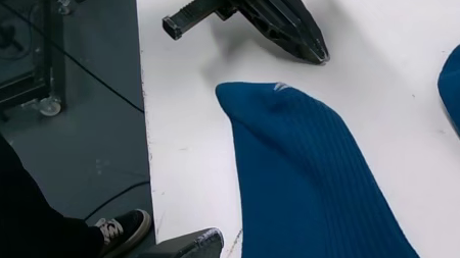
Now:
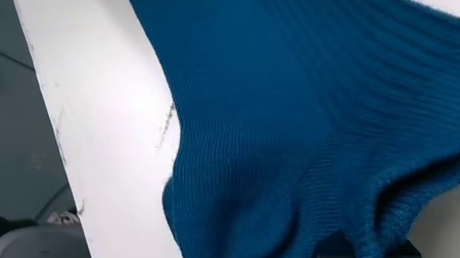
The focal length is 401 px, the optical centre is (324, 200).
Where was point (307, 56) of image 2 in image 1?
[335, 231]
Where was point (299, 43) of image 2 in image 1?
[332, 218]
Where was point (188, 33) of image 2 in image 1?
[260, 184]
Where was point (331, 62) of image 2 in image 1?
[349, 242]
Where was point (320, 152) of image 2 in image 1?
out of view
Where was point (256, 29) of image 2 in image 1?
[306, 196]
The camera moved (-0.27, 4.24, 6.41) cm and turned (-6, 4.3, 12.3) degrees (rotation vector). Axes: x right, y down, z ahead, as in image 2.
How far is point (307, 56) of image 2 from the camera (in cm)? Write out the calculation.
Same point in image 1: (335, 231)
Lens distortion: small
With the camera's turn undone = (335, 231) rotated by (6, -4.3, -12.3) degrees = (307, 189)
Shift in y = 189 − 56 = 133 px
Pixels from centre = 189 − 200 = -11 px
Depth = (focal length × move down − pixels from centre × move ahead) / shift = (401 × 4.24 − (-11) × 6.41) / 133 = (1700.24 − (-70.51)) / 133 = 1770.75 / 133 = 13.3 cm
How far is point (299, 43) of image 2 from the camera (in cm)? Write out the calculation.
Same point in image 1: (332, 218)
Lens distortion: small
With the camera's turn undone = (332, 218) rotated by (6, -4.3, -12.3) degrees = (301, 177)
Shift in y = 177 − 43 = 134 px
Pixels from centre = 177 − 200 = -23 px
Depth = (focal length × move down − pixels from centre × move ahead) / shift = (401 × 4.24 − (-23) × 6.41) / 134 = (1700.24 − (-147.43)) / 134 = 1847.67 / 134 = 13.8 cm
